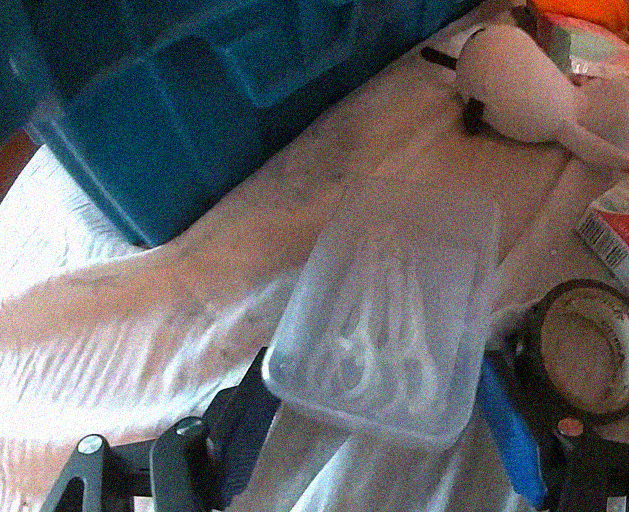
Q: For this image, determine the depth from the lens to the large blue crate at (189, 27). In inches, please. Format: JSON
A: {"answer_in": 2.3}
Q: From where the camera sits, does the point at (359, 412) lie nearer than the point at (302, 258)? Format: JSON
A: {"answer": true}
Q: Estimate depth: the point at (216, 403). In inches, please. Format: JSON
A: {"answer_in": 3.5}
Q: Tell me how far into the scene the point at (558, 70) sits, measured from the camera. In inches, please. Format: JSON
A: {"answer_in": 5.6}
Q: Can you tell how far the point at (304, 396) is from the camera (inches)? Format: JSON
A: {"answer_in": 3.9}
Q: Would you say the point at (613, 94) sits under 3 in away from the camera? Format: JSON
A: {"answer": false}
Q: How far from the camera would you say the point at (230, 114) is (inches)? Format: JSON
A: {"answer_in": 5.2}
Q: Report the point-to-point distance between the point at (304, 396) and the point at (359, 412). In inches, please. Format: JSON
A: {"answer_in": 0.6}
